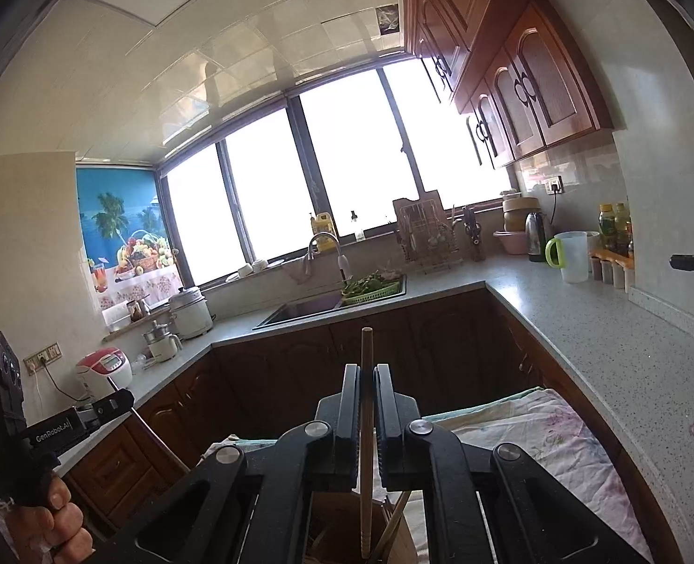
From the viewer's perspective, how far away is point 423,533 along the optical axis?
266 mm

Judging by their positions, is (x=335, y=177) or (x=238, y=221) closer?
(x=335, y=177)

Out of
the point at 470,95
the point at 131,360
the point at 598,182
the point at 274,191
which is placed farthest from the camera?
the point at 274,191

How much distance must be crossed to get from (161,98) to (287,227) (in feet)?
4.324

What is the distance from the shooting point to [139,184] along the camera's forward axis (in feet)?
6.046

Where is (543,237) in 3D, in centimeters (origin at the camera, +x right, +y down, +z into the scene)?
(85.6, -20.7, 104.4)

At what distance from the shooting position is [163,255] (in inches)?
80.61

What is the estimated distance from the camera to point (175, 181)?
211.7cm

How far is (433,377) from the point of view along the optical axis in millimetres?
1252

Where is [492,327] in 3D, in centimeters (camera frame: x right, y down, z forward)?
(63.1, 19.1, 112.7)

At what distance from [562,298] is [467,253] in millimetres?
826

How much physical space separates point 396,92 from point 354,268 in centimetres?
127.5

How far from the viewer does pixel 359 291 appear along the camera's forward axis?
1408 mm

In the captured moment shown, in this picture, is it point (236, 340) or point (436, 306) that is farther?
point (236, 340)

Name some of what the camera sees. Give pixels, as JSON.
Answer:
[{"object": "chopstick", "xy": [366, 444]}]

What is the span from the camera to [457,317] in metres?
1.162

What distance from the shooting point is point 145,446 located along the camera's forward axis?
83.3 cm

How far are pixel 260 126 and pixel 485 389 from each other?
2.279 m
